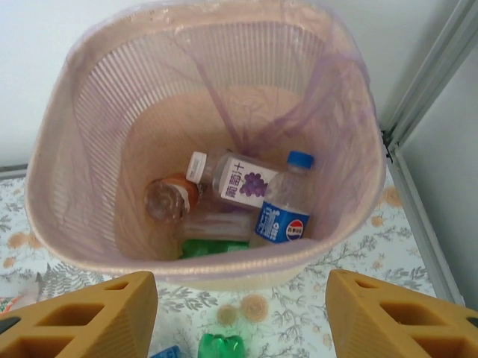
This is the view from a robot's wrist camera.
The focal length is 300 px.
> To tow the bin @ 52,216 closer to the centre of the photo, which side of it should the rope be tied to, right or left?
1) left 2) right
2
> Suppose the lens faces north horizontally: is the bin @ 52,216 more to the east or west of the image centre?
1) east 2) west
2
